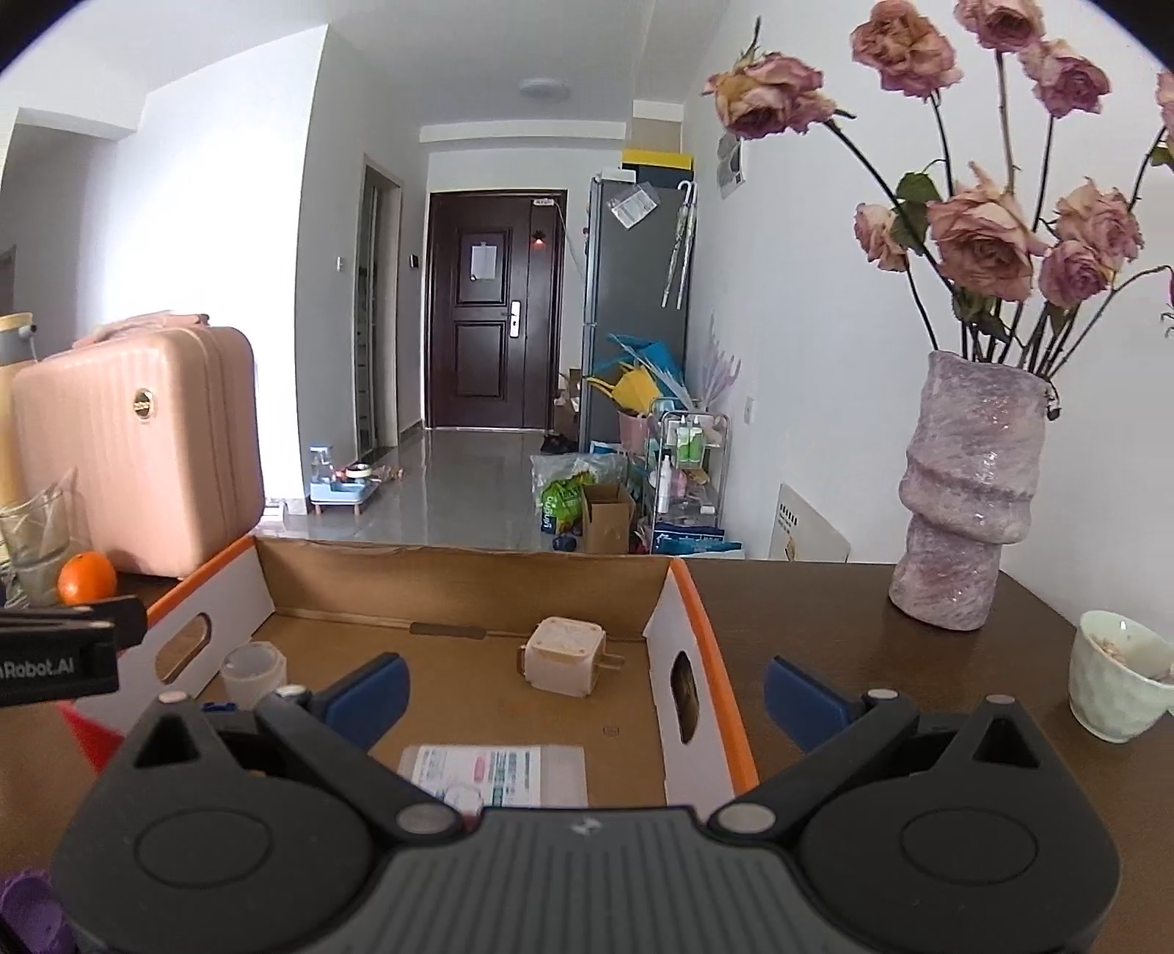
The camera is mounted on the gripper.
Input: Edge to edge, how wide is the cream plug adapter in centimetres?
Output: roughly 4.9 cm
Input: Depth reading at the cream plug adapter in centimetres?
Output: Depth: 32.5 cm.
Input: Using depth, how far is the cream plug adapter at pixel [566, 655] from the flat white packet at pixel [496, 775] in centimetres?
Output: Looks like 11.8 cm.
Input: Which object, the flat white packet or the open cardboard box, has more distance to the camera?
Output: Probably the open cardboard box.
